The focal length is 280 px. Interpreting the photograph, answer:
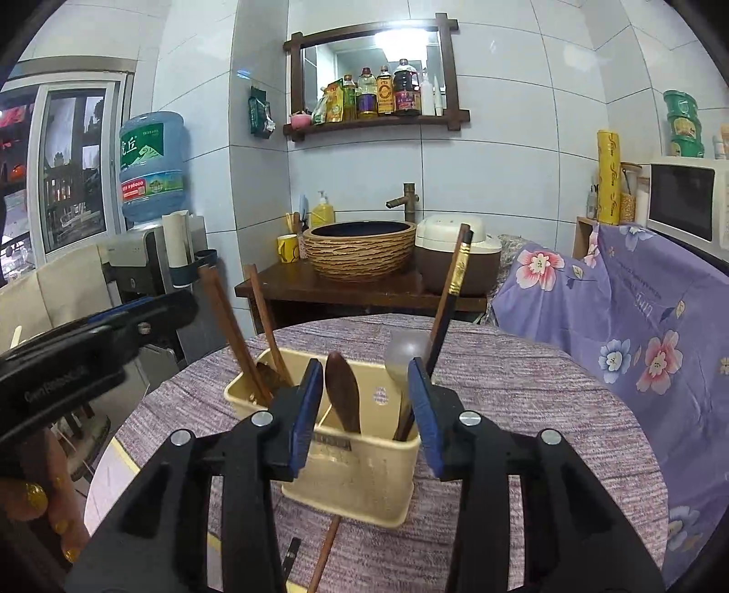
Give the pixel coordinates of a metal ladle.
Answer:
(404, 355)

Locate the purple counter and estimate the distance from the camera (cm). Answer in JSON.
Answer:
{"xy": [524, 388], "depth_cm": 35.6}

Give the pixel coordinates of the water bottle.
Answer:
[153,164]

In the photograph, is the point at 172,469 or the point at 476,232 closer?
the point at 172,469

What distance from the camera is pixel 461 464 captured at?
0.215 feet

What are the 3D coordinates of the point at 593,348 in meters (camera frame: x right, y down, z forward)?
(0.659, 0.155, 0.598)

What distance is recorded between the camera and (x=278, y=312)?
3.092 ft

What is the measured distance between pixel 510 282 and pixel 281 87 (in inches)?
48.17

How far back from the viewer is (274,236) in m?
1.118

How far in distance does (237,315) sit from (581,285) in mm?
1177

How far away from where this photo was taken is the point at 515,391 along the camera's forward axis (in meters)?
0.353

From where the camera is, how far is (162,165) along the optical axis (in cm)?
67.9

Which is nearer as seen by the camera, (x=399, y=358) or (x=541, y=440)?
(x=541, y=440)

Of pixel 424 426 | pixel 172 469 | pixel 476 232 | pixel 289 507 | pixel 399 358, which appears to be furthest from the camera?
pixel 476 232

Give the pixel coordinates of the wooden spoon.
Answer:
(343, 395)

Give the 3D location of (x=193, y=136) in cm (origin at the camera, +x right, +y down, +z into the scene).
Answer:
(-63.9, -58.9, 77.8)

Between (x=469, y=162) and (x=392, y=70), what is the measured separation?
0.514 m

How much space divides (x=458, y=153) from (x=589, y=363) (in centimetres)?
89.1

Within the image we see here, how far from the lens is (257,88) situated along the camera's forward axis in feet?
2.697

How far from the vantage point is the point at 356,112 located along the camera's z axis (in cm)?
94.1

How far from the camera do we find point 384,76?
0.849 metres
